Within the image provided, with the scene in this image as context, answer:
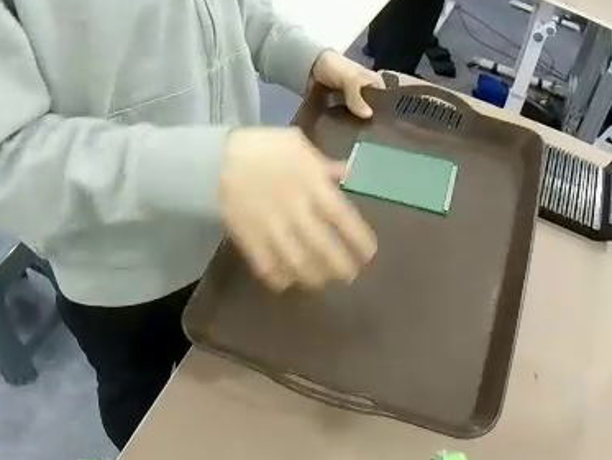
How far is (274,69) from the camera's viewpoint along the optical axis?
739 mm

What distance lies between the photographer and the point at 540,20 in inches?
68.03

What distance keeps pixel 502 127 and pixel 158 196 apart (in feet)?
1.382

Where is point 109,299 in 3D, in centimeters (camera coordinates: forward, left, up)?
(68.6, 23.8, -8.2)

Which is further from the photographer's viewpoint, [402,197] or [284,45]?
[284,45]

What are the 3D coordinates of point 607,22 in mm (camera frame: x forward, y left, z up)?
(1543, -902, 635)

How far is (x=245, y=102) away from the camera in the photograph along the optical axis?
27.33 inches

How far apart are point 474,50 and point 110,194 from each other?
295.8 centimetres

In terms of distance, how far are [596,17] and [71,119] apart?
5.259 ft

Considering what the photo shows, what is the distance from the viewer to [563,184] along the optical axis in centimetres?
94.4

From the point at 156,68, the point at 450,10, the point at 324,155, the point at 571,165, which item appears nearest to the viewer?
the point at 156,68

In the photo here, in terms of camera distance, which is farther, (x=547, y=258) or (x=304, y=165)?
(x=547, y=258)

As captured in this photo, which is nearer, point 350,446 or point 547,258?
point 350,446

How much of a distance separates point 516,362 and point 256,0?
0.574 m

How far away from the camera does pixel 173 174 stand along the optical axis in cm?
45.3

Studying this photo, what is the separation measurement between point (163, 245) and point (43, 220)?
20.1cm

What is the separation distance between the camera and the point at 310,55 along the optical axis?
0.714m

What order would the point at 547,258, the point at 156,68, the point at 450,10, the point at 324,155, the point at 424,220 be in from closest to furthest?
the point at 156,68, the point at 424,220, the point at 324,155, the point at 547,258, the point at 450,10

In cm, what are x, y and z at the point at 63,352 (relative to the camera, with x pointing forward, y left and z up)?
(160.9, 71.2, -35.1)

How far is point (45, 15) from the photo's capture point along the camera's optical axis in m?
0.441

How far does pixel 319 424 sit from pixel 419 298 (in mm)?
203

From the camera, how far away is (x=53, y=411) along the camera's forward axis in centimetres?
147.9

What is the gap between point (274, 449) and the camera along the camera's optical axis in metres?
0.614
